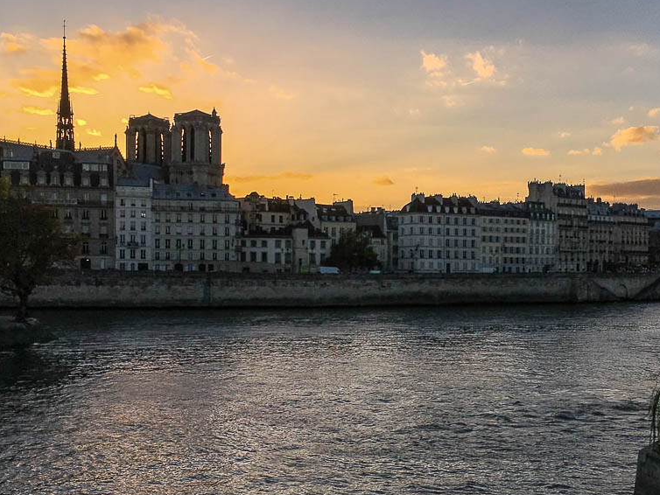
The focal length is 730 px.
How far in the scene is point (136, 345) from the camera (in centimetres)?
6464

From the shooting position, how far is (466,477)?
25.9 m

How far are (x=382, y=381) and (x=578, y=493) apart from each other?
23.2 meters

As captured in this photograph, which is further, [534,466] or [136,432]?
[136,432]

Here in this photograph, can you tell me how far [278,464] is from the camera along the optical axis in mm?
28173

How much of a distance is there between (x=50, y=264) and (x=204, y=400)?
41.3m

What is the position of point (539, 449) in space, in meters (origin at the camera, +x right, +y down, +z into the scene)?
(8.67, 8.35, 29.15)

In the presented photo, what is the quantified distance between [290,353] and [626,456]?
3510 cm

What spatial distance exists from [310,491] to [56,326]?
2399 inches

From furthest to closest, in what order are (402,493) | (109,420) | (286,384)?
(286,384), (109,420), (402,493)

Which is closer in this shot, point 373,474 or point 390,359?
point 373,474

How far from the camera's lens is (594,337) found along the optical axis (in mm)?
71008

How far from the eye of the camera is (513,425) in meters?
33.5

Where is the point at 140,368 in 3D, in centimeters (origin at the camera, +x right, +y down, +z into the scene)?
(-1320, 854, 5164)

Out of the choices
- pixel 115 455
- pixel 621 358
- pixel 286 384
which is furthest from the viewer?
pixel 621 358

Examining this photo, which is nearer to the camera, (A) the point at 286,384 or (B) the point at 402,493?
(B) the point at 402,493

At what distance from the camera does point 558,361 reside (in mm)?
53760

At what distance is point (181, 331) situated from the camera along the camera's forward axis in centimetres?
7531

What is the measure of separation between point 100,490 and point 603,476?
709 inches

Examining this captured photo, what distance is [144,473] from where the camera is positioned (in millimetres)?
27471

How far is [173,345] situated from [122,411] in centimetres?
2629

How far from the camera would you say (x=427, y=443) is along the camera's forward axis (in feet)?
101

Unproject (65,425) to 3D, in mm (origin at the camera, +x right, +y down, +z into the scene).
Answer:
(-12466, 8462, 34980)
